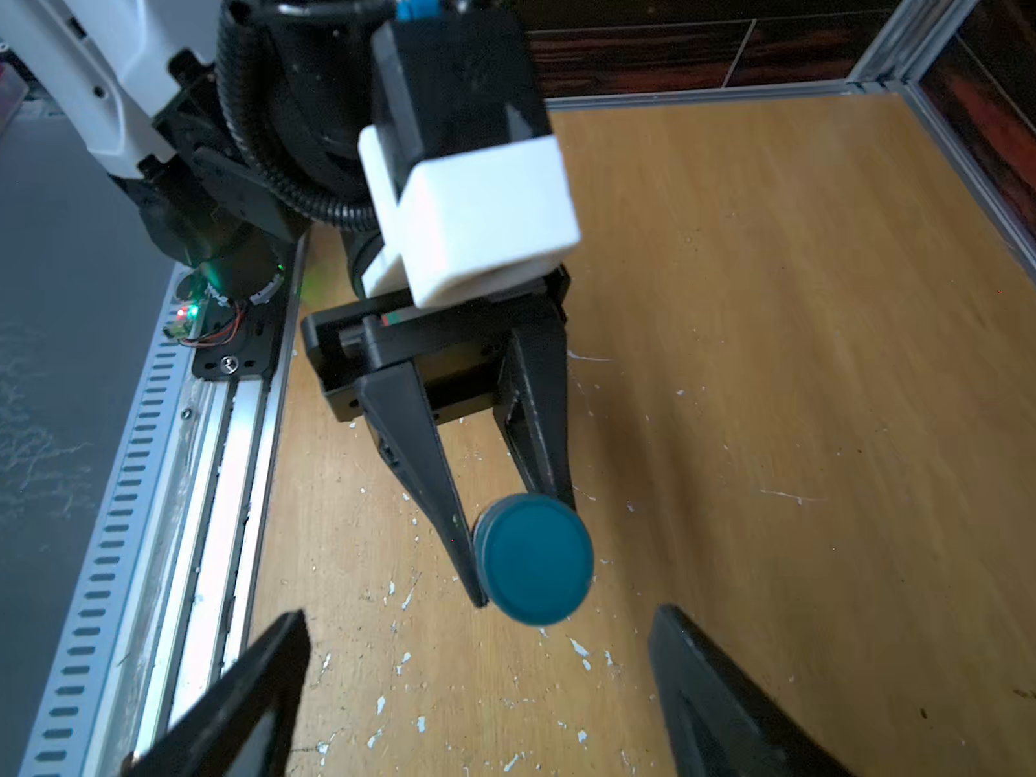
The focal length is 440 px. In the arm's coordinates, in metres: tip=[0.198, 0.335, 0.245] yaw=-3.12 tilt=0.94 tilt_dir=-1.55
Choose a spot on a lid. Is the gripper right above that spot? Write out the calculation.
Lid: at (531, 538)
Spot straight below the gripper: (471, 627)
Gap right in the picture ≈ 0.016 m
Gap up in the picture ≈ 0.023 m
Picture right, in the arm's axes = (cos(yaw), sin(yaw)) = (cos(-3.12), sin(-3.12)) = (-1.000, -0.022)
Picture up, in the arm's axes = (-sin(yaw), cos(yaw)) = (0.022, -1.000)
Move = gap right × picture right + gap up × picture up = 0.016 × (-1.000, -0.022) + 0.023 × (0.022, -1.000) = (-0.015, -0.023) m
Target = tip + move = (0.198, 0.335) + (-0.015, -0.023) = (0.183, 0.312) m
Length of the move = √((-0.015)² + (-0.023)²) = 0.027 m
Lined up (within 0.02 m)? 0.027 ≥ 0.02, so no
